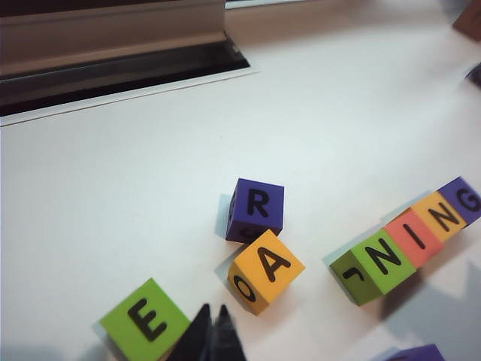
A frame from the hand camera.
Moving the yellow block near (433, 208) only sideways to close the gap with the yellow-orange block near (263, 271), does it go left or right? Left.
If the green block near (146, 325) tows the blue block near (256, 210) behind it, which way is the pair heading in the image, right or left? Left.
From which side of the photo should a sideways-moving cover start so that the green block near (146, 325) stays visible longer than the yellow-orange block near (263, 271), right or left? Right.
After turning this image a quarter turn counterclockwise, is the yellow block near (433, 208) above or below the blue block near (256, 210)? Above.
With a gradient filter shading the upper part of the frame, which of the blue block near (256, 210) or the yellow-orange block near (263, 271) receives heavier shading? The blue block.
